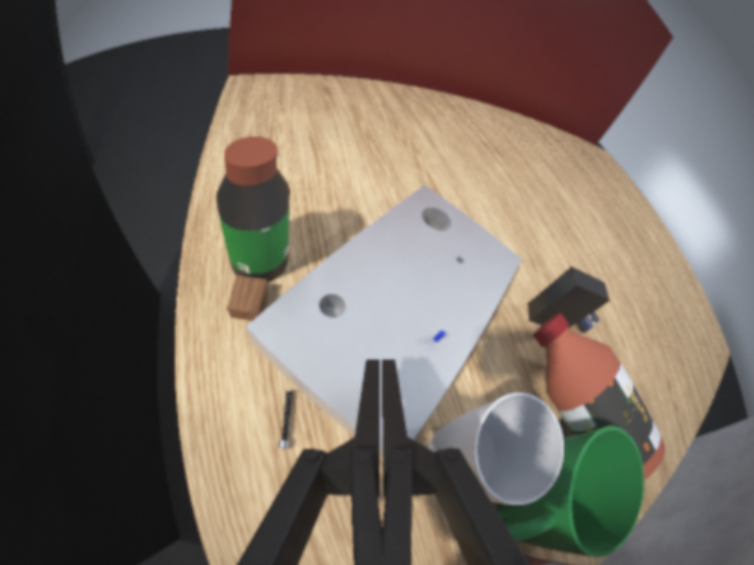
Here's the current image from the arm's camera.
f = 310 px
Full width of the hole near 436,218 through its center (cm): 2.9cm
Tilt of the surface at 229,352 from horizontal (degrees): 0 deg
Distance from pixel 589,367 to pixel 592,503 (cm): 11.3cm
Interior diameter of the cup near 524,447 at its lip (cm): 5.7cm
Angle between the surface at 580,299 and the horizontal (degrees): 90 deg
